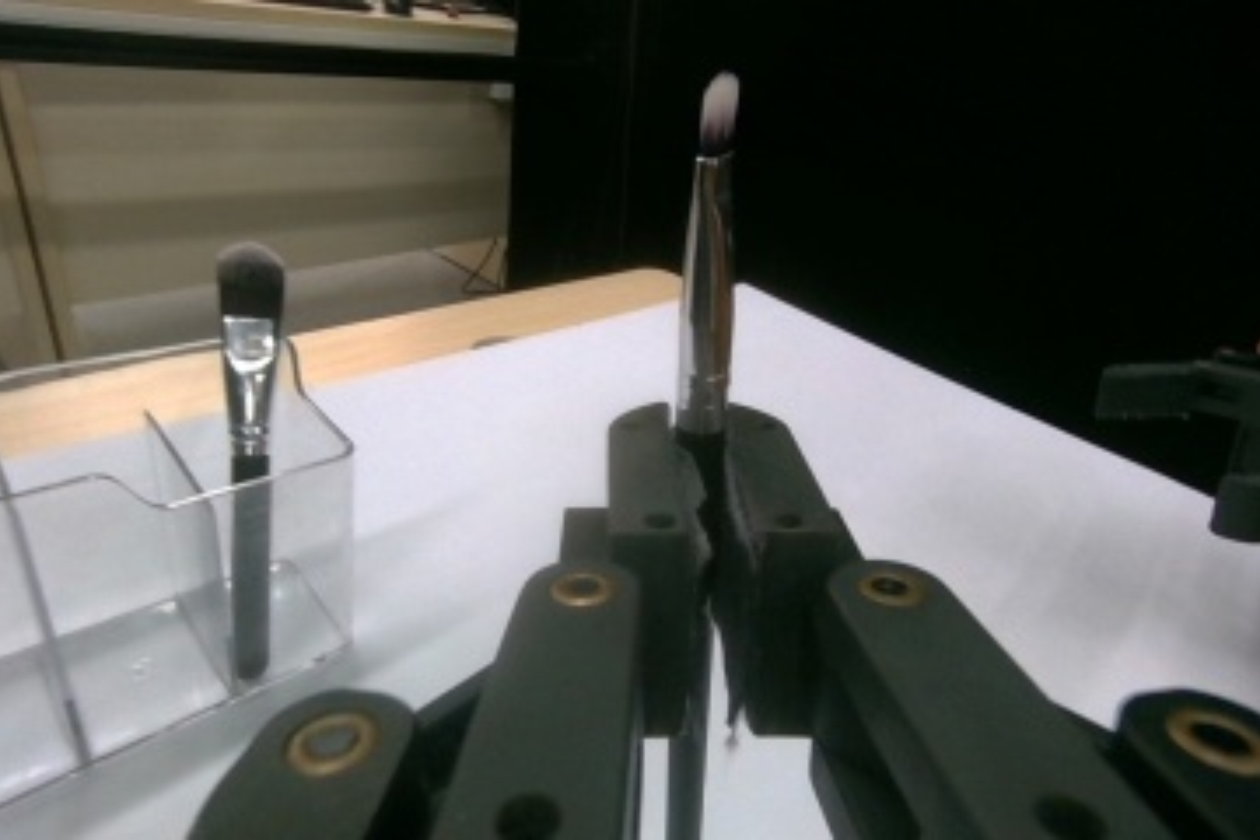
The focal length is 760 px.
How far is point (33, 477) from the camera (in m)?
0.218
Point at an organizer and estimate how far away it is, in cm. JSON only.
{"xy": [54, 491], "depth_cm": 17.6}
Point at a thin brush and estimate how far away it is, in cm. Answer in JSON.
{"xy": [250, 271], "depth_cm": 24.2}
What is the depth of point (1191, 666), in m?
0.340
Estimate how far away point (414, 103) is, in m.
1.600
